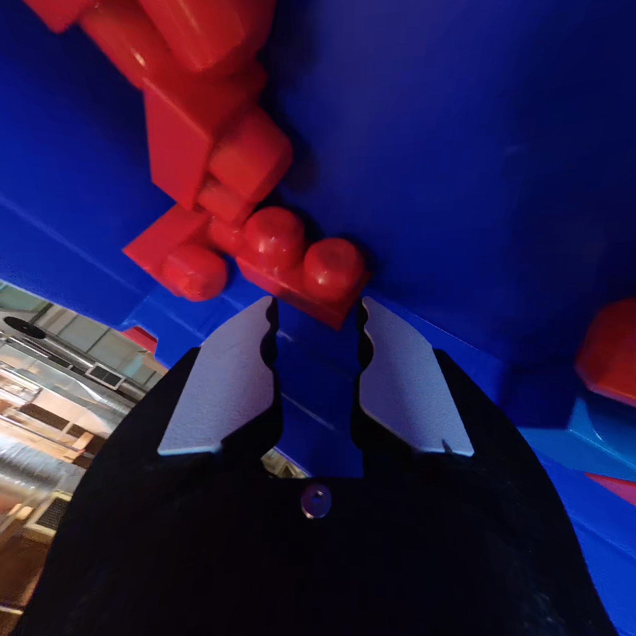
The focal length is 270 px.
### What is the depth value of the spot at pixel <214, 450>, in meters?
About 0.062 m

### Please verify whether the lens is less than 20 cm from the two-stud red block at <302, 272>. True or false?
True

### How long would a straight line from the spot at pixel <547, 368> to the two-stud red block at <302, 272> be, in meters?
About 0.115 m

